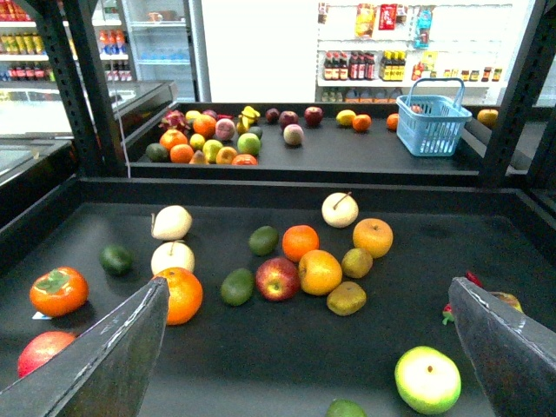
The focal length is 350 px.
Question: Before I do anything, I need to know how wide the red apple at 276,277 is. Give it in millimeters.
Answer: 79

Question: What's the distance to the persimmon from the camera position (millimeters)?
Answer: 595

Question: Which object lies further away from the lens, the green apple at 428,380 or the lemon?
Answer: lemon

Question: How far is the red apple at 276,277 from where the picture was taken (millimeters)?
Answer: 631

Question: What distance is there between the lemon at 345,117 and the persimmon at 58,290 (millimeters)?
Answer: 1317

